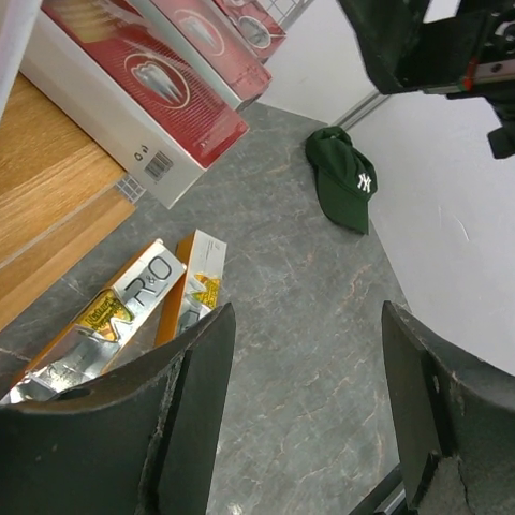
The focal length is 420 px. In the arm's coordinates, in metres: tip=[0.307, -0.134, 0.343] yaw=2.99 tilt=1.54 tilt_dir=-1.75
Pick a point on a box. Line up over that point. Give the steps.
Box: pixel (192, 299)
Going straight down, the gripper lands at: (36, 460)
Error right in the picture ≈ 0.089 m
Error up in the picture ≈ 0.173 m
Picture right, in the arm's axes = (cos(yaw), sin(yaw)) = (cos(2.99), sin(2.99)) = (-0.989, 0.151)
Picture up, in the arm's axes = (-sin(yaw), cos(yaw)) = (-0.151, -0.989)
Move = error right × picture right + error up × picture up = 0.089 × (-0.989, 0.151) + 0.173 × (-0.151, -0.989) = (-0.114, -0.158) m
Goal = tip + move = (0.307, -0.134) + (-0.114, -0.158) = (0.193, -0.292) m
Distance to move = √((-0.114)² + (-0.158)²) = 0.195 m
Lined up to begin with (within 0.02 m)? 0.195 ≥ 0.02, so no
